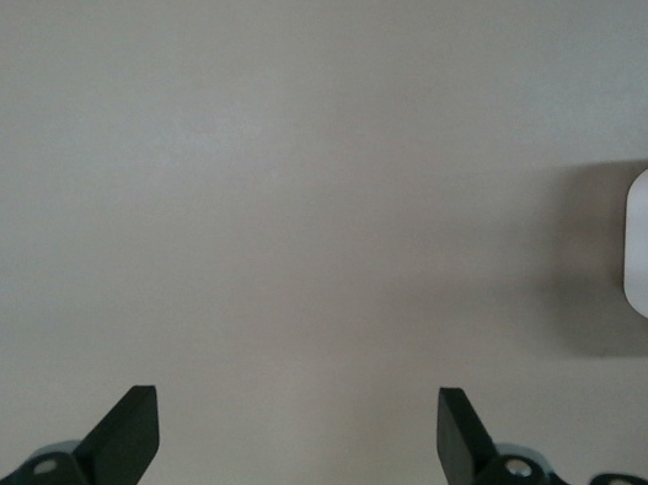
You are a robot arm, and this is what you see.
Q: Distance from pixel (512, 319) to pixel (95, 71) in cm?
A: 63.3 cm.
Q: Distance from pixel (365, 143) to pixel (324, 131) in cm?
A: 5.5 cm.
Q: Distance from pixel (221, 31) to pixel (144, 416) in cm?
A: 55.5 cm.
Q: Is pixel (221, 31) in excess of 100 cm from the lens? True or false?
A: False.
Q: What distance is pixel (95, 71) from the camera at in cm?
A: 60.7 cm.
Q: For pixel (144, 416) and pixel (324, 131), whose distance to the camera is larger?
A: Pixel (324, 131).
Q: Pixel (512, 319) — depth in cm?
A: 63.0 cm.
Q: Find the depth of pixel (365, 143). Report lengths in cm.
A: 60.4 cm.
